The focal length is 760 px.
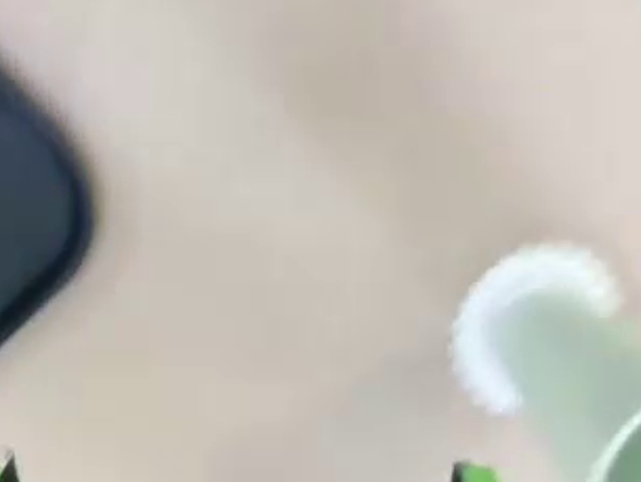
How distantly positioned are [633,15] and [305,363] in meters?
0.26

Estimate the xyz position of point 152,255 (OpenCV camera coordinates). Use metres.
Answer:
(-0.085, 0.007, 0.383)

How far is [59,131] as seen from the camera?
35.7 cm

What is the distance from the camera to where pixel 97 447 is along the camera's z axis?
407 millimetres

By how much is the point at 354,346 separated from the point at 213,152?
0.13m

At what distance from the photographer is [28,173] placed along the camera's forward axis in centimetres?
36.0

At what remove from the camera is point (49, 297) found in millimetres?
374

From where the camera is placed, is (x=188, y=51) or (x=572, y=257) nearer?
(x=188, y=51)

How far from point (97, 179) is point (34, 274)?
0.196ft

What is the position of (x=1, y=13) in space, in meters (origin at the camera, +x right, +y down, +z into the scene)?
(-0.156, -0.115, 0.345)

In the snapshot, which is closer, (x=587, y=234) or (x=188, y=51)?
(x=188, y=51)

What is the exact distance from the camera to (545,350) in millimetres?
348

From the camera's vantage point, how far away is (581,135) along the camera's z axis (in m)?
0.39

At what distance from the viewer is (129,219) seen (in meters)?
0.38

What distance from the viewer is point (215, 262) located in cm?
38.7

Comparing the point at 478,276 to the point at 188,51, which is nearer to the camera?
the point at 188,51

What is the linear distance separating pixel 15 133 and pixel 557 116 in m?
0.28

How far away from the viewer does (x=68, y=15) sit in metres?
0.35

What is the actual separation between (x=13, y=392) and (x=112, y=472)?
7.3cm

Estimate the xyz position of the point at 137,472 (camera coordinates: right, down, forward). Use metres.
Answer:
(-0.103, 0.133, 0.414)

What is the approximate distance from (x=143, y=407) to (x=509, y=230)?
0.22 metres
